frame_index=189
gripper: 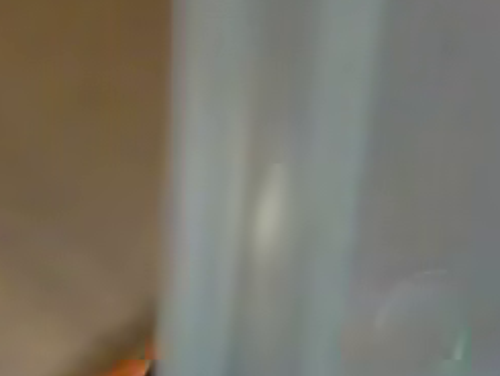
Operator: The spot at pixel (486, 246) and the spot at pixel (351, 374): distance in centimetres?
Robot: 9.6 cm.
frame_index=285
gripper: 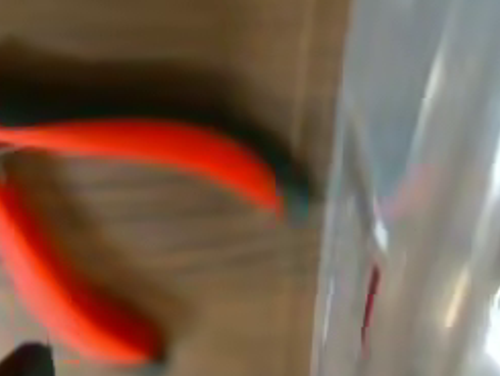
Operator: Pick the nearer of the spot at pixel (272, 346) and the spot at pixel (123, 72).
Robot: The spot at pixel (123, 72).
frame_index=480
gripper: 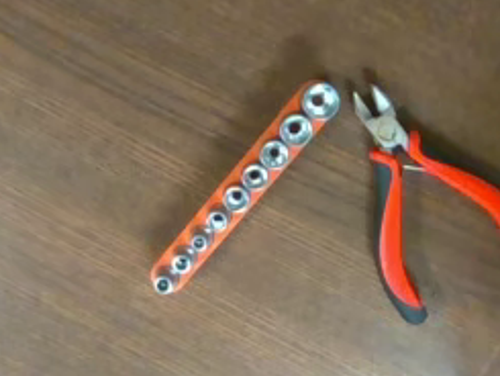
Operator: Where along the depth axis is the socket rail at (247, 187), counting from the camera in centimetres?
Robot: 29.6 cm.
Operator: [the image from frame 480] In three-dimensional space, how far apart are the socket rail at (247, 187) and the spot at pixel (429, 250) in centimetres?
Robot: 9.2 cm.
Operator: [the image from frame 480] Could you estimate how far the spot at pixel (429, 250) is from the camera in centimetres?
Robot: 31.8 cm.
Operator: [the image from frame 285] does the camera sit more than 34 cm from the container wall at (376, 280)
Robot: No.
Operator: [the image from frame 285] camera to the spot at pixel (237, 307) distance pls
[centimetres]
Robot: 17.9 cm.
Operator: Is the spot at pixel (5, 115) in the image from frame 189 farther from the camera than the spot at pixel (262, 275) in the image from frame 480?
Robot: No.
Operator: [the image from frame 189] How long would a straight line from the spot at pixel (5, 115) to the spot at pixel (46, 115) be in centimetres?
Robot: 1.7 cm.
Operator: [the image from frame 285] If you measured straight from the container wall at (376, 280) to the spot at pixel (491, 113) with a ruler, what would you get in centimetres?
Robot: 5.2 cm.
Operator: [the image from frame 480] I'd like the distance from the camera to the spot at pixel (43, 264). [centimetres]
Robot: 31.9 cm.
